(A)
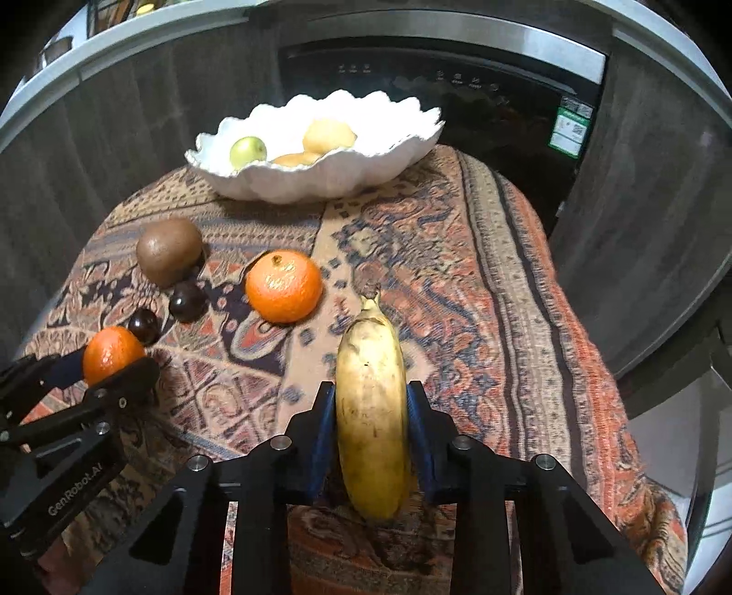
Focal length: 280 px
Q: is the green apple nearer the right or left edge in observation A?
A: left
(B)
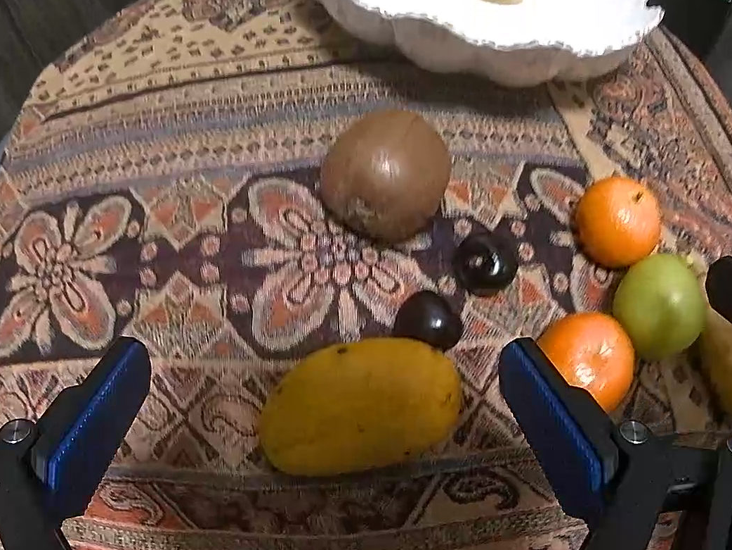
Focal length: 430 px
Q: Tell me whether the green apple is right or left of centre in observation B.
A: right
